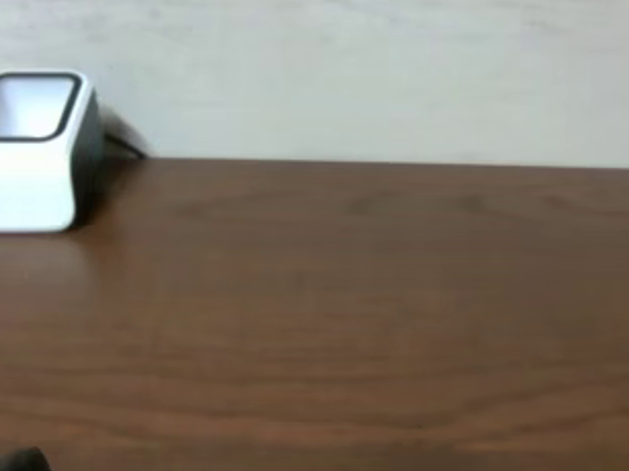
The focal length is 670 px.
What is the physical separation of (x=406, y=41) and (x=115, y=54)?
0.243m

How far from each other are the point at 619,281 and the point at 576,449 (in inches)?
6.41

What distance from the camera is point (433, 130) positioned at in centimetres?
58.5

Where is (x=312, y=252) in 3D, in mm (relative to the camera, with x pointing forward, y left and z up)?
(469, 0, -12)

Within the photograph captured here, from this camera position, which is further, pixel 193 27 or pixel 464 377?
pixel 193 27

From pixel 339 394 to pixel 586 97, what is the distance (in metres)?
0.369

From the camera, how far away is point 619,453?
296 millimetres

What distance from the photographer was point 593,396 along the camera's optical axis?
0.330 metres

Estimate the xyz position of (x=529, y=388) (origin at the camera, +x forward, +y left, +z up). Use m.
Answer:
(0.339, -0.114, -0.081)

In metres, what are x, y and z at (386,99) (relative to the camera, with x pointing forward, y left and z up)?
(0.577, -0.063, 0.117)

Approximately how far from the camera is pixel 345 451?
0.308 meters

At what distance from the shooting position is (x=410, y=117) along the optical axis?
22.88 inches

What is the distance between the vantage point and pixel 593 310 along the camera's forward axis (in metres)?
0.397

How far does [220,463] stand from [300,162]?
0.348 metres

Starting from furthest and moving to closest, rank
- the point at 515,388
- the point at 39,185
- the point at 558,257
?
the point at 39,185, the point at 558,257, the point at 515,388

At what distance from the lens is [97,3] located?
0.562m

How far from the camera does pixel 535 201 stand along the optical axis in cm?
52.7

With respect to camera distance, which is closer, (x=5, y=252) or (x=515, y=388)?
(x=515, y=388)

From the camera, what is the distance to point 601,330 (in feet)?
1.241

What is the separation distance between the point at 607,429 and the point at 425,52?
1.151ft

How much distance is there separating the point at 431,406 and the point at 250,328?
12.0 centimetres

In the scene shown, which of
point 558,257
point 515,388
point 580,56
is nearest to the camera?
point 515,388
